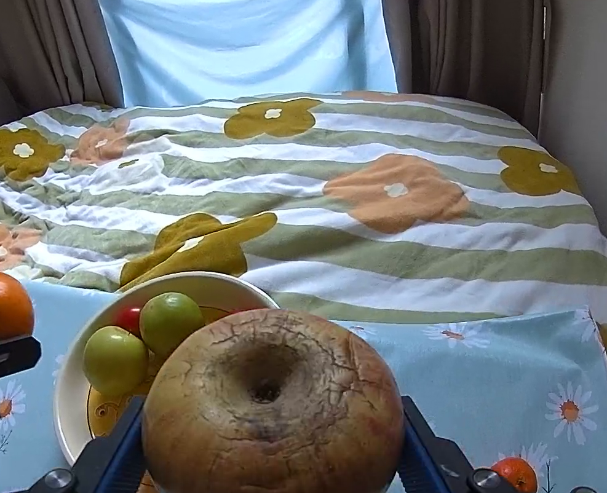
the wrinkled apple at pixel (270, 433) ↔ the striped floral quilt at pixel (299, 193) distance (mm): 715
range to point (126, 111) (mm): 1201
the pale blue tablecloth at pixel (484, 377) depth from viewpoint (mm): 259
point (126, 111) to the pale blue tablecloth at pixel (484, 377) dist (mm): 1356
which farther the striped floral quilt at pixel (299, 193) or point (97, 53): point (97, 53)
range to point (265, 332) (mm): 97
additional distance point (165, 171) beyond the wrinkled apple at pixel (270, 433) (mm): 824
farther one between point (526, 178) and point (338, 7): point (338, 7)
